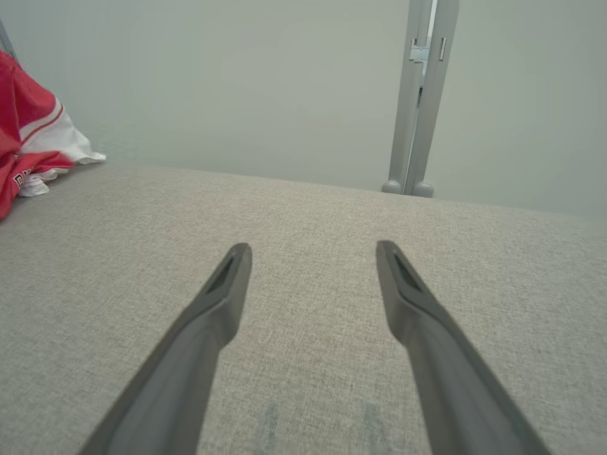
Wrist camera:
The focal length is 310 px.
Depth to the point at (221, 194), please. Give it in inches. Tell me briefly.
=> Its depth is about 14.0 in.
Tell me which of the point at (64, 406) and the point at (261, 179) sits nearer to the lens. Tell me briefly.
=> The point at (64, 406) is nearer the lens.
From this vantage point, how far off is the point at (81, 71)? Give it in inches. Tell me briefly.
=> 29.4 in from the camera.
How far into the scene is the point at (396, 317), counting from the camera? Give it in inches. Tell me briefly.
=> Estimated at 3.3 in.
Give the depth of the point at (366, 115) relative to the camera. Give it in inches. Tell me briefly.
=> 23.9 in from the camera.
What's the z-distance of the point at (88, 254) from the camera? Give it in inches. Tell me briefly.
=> 10.2 in.
